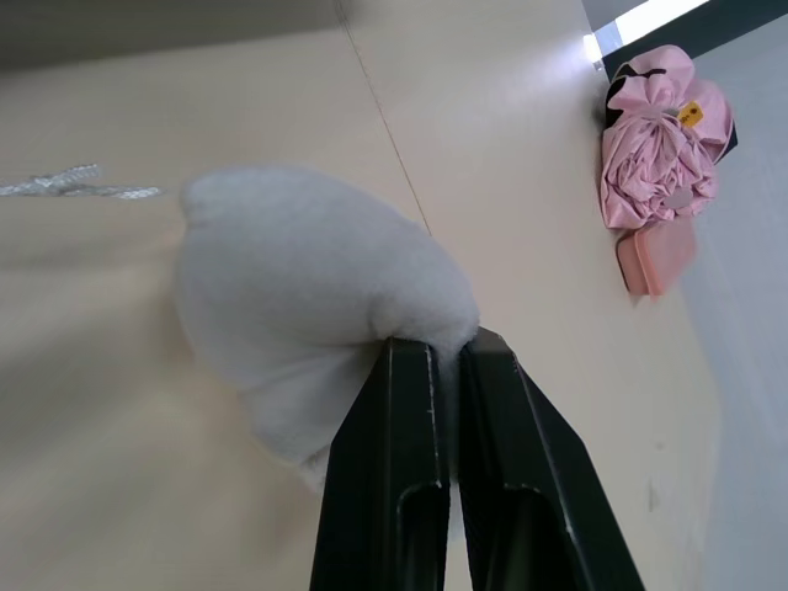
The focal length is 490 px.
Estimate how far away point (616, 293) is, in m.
0.397
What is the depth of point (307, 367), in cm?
9.5
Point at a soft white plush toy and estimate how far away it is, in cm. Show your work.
Pixel: (302, 271)
Edges: (218, 372), (387, 207)
Size in the image = sqrt((387 - 218)**2 + (372 - 207)**2) = 236 px
Actual size ~ 4.4 cm
Distance = focal length * actual size / size in the image = 490 * 4.4 / 236 = 9.1 cm
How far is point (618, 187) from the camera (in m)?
0.412
